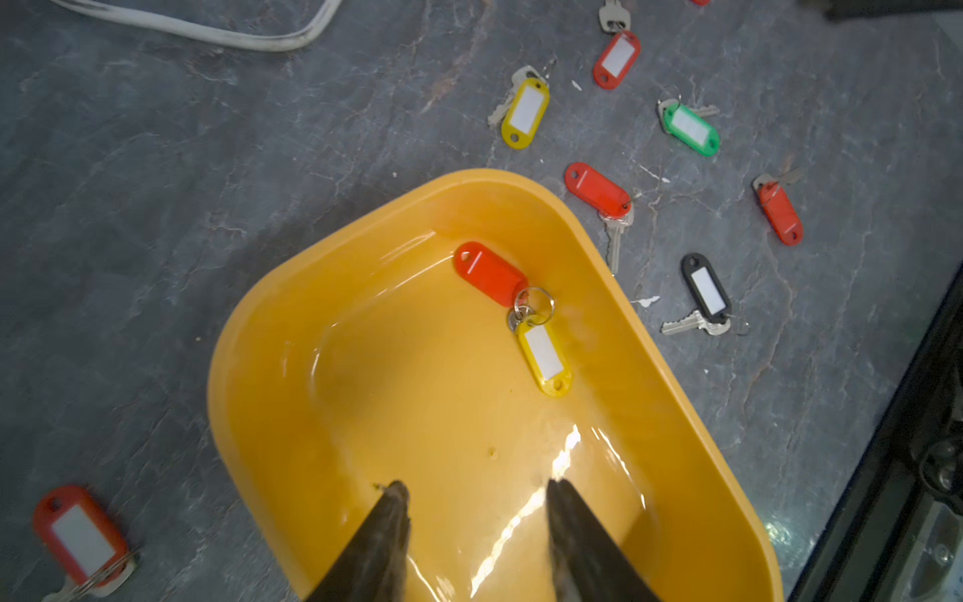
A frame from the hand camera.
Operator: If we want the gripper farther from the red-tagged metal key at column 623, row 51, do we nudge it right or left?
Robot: left
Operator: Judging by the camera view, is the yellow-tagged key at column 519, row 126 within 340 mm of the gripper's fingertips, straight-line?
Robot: yes
